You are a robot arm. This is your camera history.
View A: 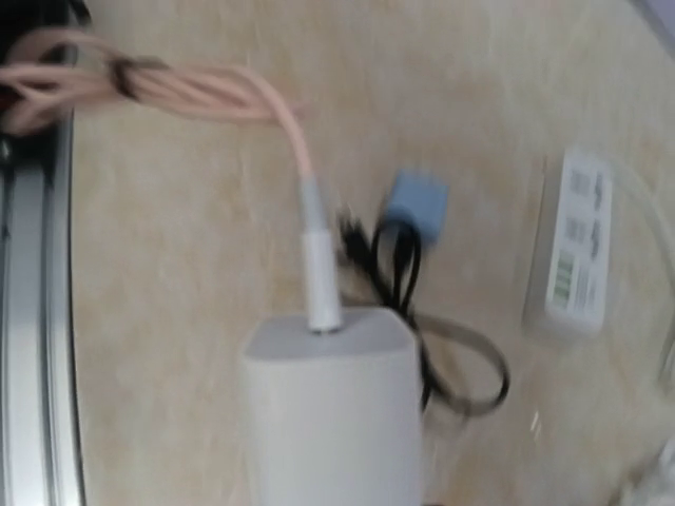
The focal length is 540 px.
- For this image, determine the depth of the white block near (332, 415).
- Approximately 2.8 inches
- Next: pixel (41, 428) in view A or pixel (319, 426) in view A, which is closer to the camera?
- Pixel (319, 426) in view A
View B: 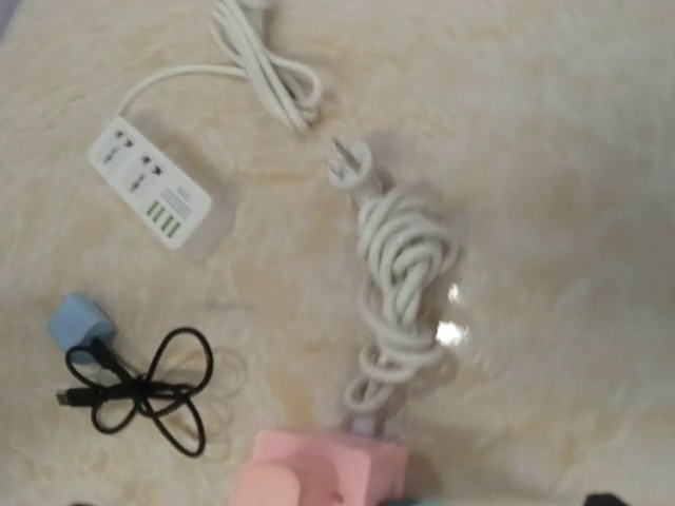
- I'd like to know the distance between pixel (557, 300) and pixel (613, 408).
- Approximately 2.7 inches
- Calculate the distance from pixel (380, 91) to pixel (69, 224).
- Approximately 12.2 inches
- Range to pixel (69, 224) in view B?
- Approximately 18.7 inches
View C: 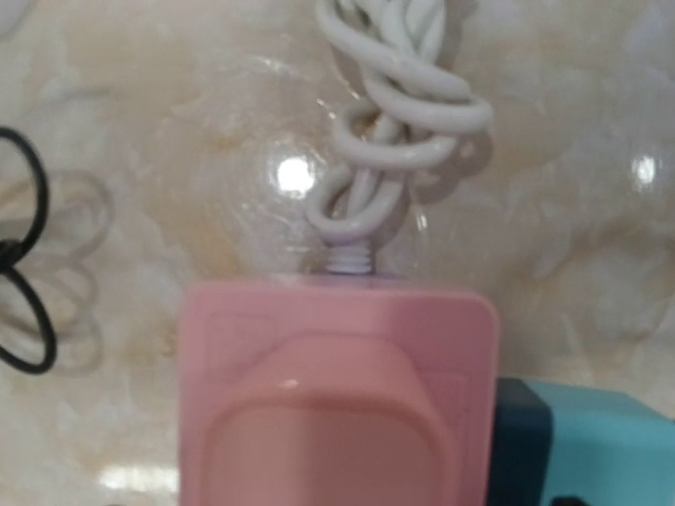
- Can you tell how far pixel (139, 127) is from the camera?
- Approximately 7.7 inches
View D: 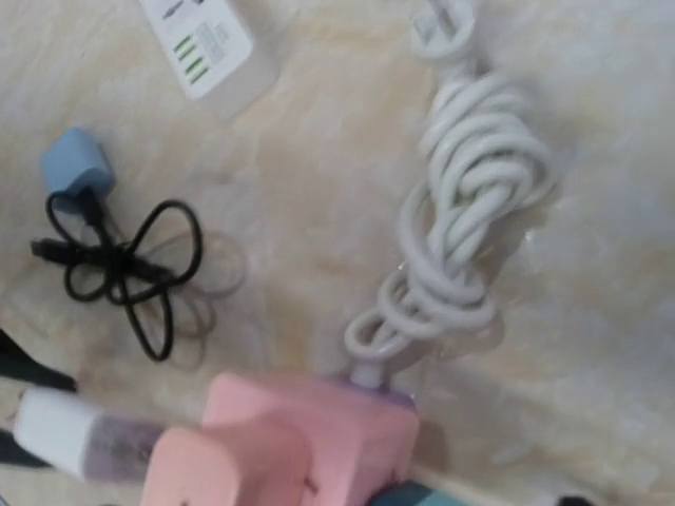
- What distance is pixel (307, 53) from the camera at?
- Approximately 12.0 inches
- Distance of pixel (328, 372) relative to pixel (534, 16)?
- Approximately 8.2 inches
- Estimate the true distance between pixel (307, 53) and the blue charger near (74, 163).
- Approximately 6.5 inches
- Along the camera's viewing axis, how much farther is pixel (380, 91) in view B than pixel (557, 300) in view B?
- Approximately 3.6 inches
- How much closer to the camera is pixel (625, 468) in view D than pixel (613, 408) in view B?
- 2.9 inches
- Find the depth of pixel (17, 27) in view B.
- Approximately 25.8 inches
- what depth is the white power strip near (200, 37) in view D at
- Approximately 11.9 inches
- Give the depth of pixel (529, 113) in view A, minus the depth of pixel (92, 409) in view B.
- 4.0 inches
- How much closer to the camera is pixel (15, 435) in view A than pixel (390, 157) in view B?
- 3.7 inches
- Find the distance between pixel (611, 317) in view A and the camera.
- Approximately 15.6 inches
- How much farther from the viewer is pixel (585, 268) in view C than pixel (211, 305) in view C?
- Approximately 3.2 inches
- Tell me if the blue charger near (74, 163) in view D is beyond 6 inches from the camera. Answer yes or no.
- Yes
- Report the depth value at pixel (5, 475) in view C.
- Approximately 7.6 inches
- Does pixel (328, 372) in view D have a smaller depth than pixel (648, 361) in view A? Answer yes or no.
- Yes
